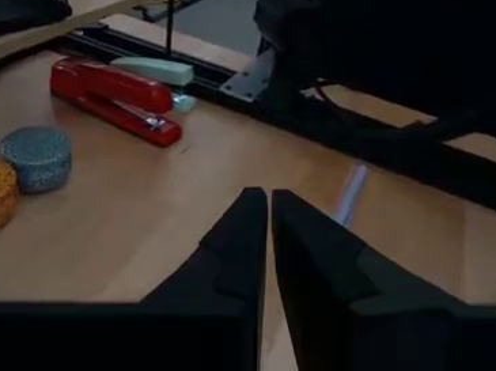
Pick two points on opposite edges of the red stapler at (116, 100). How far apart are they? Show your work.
Real size ≈ 6.5 cm
Edges: (107, 121), (130, 73)
Size in pixels = √((130 − 107)² + (121 − 73)²) = 53 px
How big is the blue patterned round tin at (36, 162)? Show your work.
Real size ≈ 6.4 cm
Edges: (36, 127), (36, 192)
Size in pixels = 192 − 127 = 65 px
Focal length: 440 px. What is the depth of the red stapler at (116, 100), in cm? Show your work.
Depth = focal length × real size / size in pixels = 440 × 6.5 / 53 = 54.0 cm
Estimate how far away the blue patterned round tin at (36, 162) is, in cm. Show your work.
Depth = focal length × real size / size in pixels = 440 × 6.4 / 65 = 43.3 cm
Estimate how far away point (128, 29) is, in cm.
75.7
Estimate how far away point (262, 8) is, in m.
0.510
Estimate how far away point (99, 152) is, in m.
0.481
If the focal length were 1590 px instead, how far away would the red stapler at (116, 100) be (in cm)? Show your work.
Depth = focal length × real size / size in pixels = 1590 × 6.5 / 53 = 195.0 cm
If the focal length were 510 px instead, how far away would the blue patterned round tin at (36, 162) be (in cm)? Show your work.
Depth = focal length × real size / size in pixels = 510 × 6.4 / 65 = 50.2 cm
